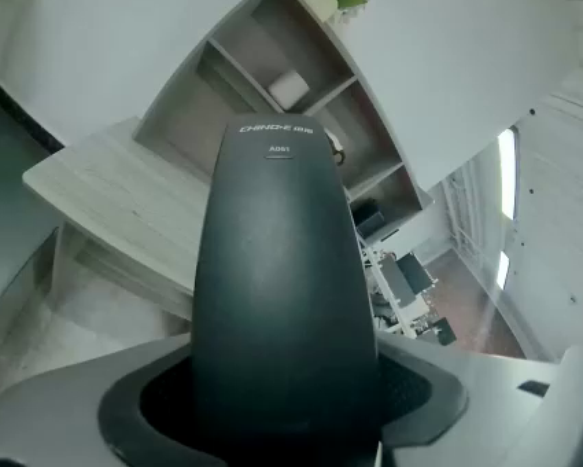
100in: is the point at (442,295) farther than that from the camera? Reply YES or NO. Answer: YES
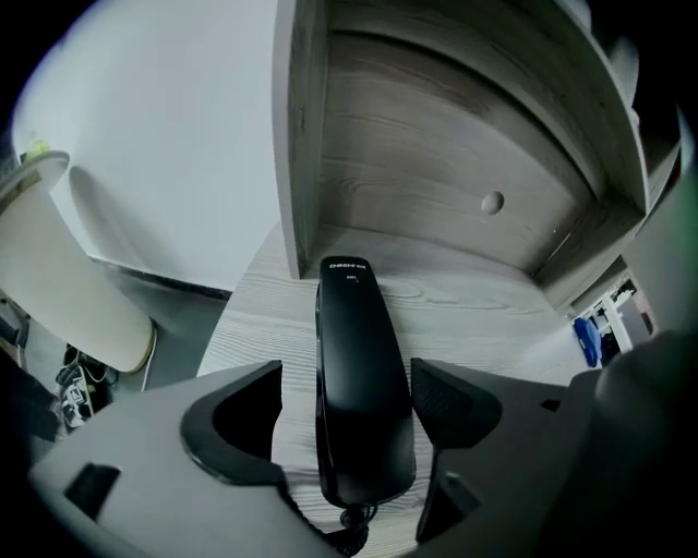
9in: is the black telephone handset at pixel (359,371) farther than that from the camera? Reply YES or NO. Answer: NO
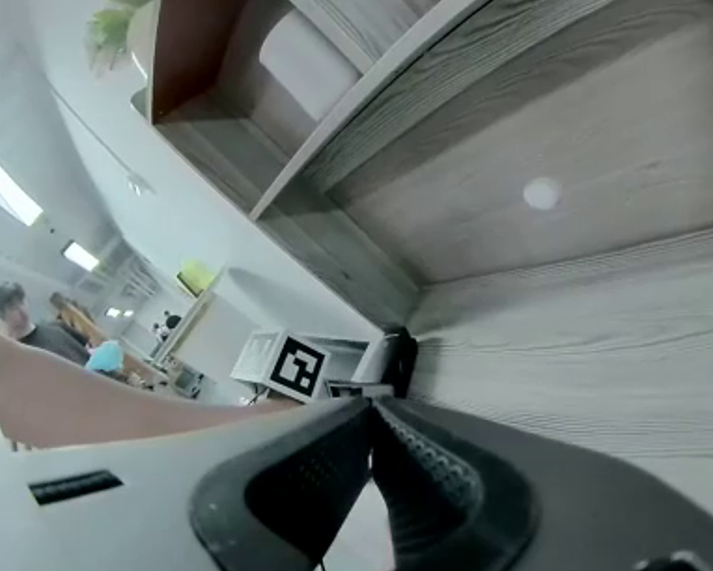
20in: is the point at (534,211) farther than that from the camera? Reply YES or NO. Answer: NO
